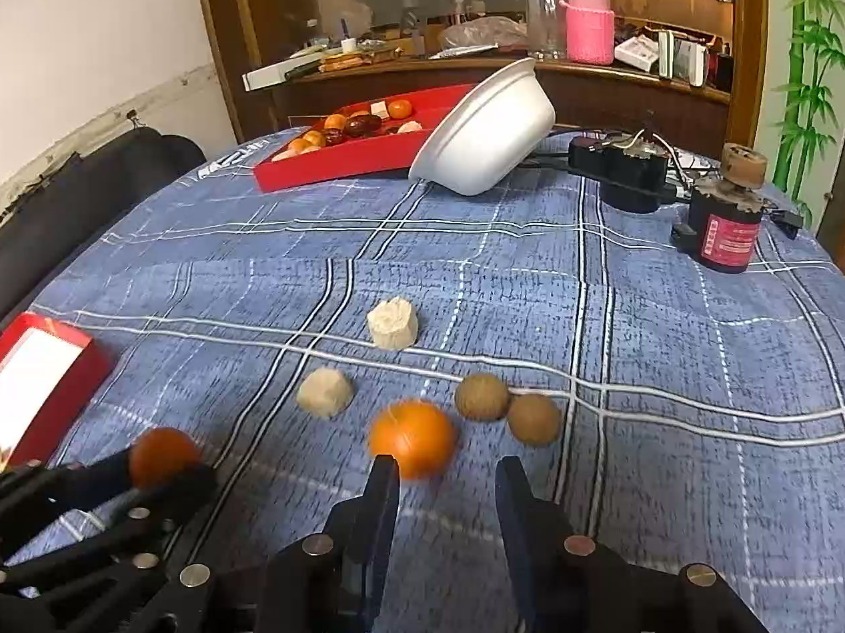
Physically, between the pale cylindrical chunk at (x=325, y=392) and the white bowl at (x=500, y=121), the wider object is the white bowl.
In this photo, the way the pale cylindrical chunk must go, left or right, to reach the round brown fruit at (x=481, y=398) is right.
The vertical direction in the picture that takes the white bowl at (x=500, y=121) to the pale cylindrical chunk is down.
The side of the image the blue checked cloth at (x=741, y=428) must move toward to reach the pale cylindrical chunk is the left.
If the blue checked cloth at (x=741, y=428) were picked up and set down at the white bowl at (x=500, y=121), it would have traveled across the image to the left.
